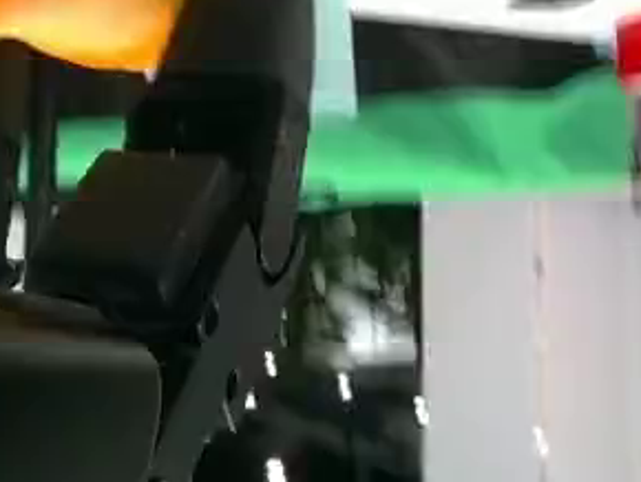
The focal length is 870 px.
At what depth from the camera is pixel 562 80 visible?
96.8cm

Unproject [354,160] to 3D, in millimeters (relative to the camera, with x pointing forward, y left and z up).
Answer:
(889, -33, 82)

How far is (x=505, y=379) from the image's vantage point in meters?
2.541

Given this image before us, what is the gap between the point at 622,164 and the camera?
103.4cm

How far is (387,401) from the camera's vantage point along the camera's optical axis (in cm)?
515.0

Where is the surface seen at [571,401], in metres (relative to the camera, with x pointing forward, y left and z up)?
(2.494, -0.646, -0.414)

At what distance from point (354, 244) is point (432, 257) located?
4.729 feet

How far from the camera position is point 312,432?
16.612 ft

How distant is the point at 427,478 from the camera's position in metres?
2.741

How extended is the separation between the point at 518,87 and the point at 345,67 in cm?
57.8

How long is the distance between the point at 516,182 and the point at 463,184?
55mm

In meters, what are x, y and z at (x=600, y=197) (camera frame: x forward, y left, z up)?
(2.527, -0.749, 0.126)

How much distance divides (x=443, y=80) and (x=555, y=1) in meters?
0.303

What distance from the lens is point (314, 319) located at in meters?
4.155

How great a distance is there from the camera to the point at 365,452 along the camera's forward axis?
5.156m

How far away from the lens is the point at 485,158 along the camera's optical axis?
95.0 centimetres
